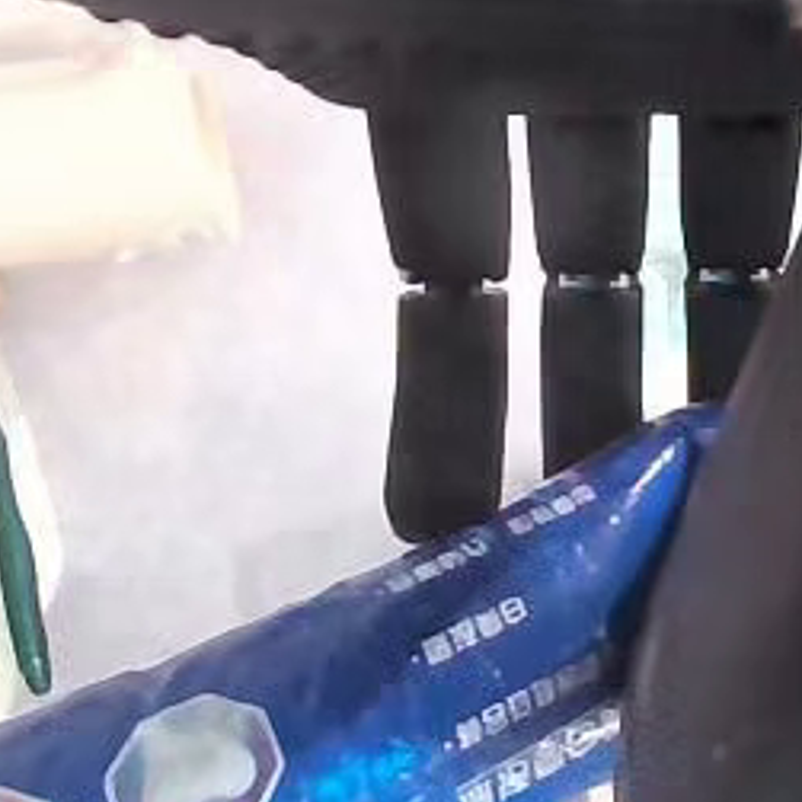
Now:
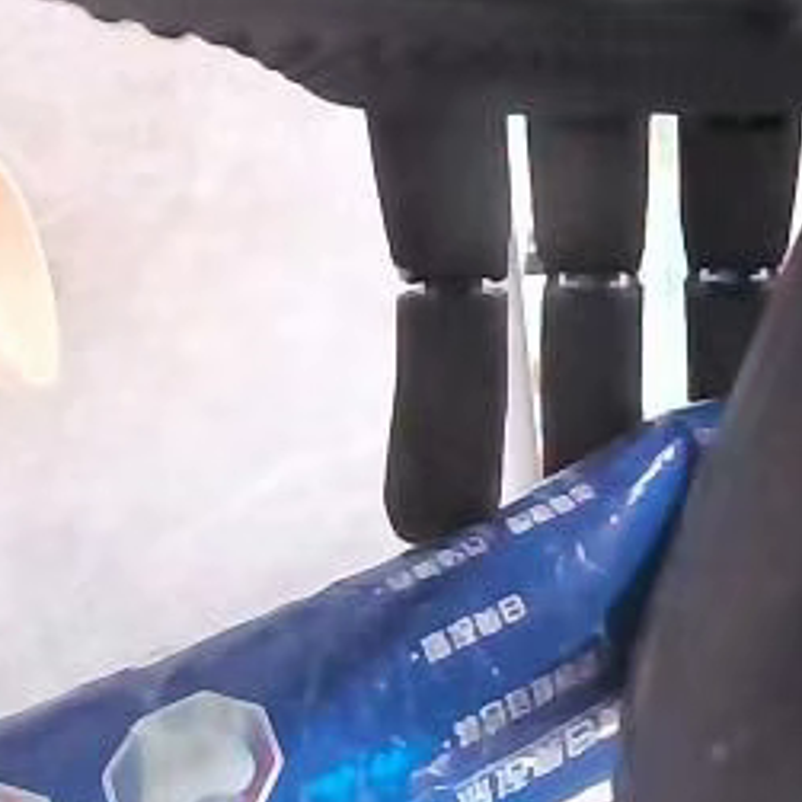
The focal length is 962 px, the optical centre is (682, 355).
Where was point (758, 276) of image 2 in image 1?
on the gripper
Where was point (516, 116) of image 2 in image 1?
on the gripper
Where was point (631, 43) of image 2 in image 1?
on the gripper
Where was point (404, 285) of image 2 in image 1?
on the gripper
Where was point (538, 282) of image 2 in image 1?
on the gripper
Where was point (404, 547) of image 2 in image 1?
on the gripper
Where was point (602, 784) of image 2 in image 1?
on the gripper
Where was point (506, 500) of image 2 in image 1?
on the gripper
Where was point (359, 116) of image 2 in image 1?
on the gripper
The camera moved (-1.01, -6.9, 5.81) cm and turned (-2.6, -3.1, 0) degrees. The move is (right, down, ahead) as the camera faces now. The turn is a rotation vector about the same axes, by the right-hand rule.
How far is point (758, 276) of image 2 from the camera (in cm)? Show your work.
Match in image 1: it moves with the camera, so can't triangulate
Depth ≈ 14.0 cm
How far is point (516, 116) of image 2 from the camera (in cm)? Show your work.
Match in image 1: it moves with the camera, so can't triangulate
Depth ≈ 6.0 cm
